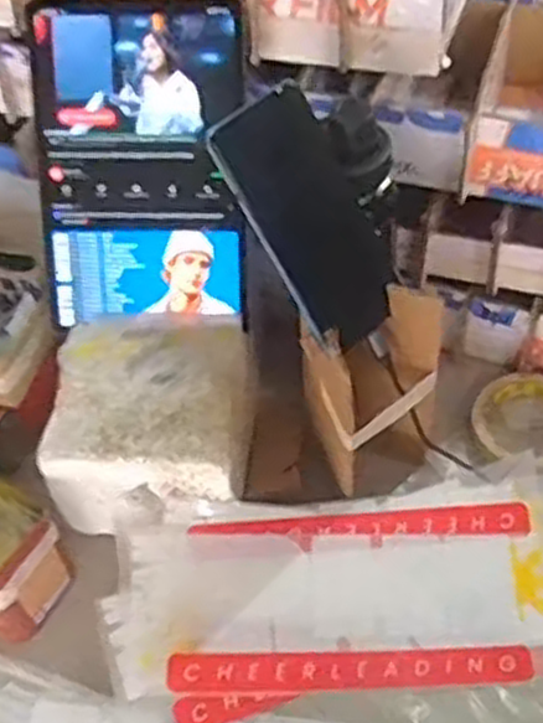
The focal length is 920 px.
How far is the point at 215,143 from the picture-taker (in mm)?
584

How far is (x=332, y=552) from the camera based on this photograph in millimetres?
695

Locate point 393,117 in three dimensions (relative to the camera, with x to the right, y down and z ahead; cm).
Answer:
(9.2, -18.2, 70.7)

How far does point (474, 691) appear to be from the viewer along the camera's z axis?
2.105ft

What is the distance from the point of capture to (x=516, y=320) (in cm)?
79.1

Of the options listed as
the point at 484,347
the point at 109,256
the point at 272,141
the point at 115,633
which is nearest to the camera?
the point at 272,141

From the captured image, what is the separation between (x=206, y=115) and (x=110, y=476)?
0.28 meters

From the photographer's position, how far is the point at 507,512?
0.72 meters

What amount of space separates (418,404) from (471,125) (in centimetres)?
20.8

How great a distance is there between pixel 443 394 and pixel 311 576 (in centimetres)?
24.2

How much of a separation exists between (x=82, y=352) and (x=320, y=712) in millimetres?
325

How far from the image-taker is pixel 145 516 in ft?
2.26

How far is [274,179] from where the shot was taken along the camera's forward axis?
1.990ft

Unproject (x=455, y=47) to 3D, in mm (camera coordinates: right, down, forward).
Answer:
(153, -258, 781)

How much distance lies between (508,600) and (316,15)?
46.0 centimetres

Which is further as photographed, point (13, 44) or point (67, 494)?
point (13, 44)

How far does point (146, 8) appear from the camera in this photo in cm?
71.3

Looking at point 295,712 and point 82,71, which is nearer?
point 295,712

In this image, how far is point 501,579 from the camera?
691 mm

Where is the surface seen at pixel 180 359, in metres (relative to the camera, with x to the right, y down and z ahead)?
(-0.070, -0.001, 0.716)

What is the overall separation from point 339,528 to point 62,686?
0.783 ft

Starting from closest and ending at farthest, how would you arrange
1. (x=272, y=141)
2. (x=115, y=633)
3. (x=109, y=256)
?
1. (x=272, y=141)
2. (x=115, y=633)
3. (x=109, y=256)

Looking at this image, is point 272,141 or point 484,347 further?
point 484,347
